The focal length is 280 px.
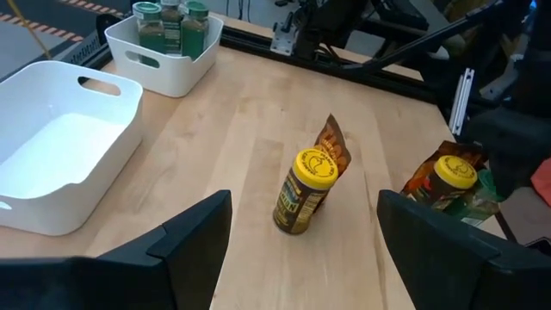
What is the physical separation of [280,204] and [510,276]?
29.1 cm

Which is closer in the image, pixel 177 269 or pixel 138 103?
pixel 177 269

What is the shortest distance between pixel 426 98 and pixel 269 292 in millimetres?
629

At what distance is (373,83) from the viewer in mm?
683

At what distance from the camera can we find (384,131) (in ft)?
1.853

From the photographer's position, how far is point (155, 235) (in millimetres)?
69

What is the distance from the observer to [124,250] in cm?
6.2

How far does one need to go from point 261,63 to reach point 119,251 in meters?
0.628

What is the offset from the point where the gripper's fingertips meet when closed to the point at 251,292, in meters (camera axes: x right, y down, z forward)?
(-0.038, 0.124, 0.186)

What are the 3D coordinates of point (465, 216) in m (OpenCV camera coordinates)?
(0.250, 0.078, 0.368)

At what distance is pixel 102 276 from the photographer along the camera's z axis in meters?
0.040

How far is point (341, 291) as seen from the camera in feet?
1.044

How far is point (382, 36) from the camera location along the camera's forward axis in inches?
36.51

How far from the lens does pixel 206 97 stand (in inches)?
20.05

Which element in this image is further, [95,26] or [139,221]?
[95,26]

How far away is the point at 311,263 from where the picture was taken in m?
0.333

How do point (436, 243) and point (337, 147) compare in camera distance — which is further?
point (337, 147)

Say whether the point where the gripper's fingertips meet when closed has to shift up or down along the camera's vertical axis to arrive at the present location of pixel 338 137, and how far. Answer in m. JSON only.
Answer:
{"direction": "up", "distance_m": 0.043}

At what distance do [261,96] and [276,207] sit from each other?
0.889 feet

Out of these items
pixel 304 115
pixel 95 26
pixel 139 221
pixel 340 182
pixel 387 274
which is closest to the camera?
pixel 139 221

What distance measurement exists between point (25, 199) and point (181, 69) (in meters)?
0.287

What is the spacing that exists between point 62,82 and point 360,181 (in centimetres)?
45.0

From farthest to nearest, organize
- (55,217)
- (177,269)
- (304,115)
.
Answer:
1. (304,115)
2. (55,217)
3. (177,269)

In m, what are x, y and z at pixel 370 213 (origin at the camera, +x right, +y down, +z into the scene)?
(0.135, 0.082, 0.406)

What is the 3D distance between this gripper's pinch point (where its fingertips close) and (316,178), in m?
0.174

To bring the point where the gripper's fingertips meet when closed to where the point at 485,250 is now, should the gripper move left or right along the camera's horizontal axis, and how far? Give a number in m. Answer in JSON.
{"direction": "right", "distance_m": 0.036}

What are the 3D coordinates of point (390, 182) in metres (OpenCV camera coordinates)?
(0.187, 0.041, 0.462)
